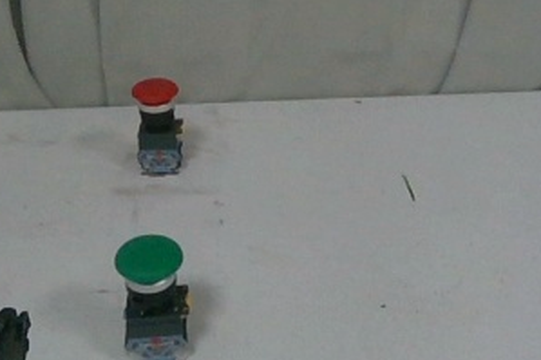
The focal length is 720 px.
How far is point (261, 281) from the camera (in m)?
0.500
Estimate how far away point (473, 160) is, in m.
0.629
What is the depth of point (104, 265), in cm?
51.6
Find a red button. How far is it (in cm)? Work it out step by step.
Location: (154, 91)
Opposite edges: (132, 92), (178, 92)
Apparent size = 178 - 132 = 46 px
Actual size ≈ 3.7 cm
Depth = focal length × actual size / apparent size = 720 × 3.7 / 46 = 57.9 cm
